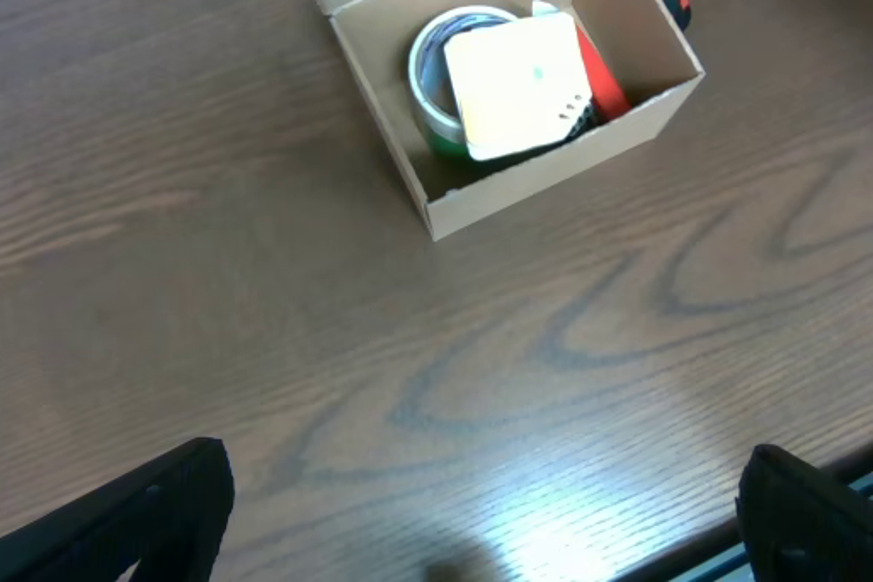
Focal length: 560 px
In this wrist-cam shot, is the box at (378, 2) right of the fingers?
no
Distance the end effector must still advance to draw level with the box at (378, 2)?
31.7 cm
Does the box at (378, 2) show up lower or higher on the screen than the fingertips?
higher
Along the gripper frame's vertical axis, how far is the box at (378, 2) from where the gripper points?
7.4 cm up
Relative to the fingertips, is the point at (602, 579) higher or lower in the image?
lower
